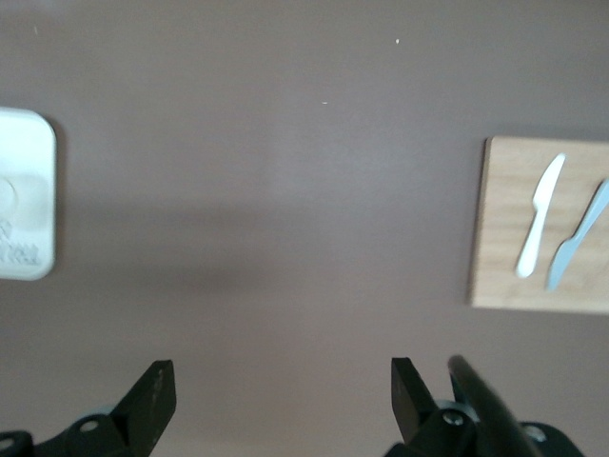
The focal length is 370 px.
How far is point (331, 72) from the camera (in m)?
0.488
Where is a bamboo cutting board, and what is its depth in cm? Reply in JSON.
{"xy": [517, 162], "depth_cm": 50.0}
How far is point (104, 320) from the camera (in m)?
0.515
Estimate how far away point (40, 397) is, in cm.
52.6
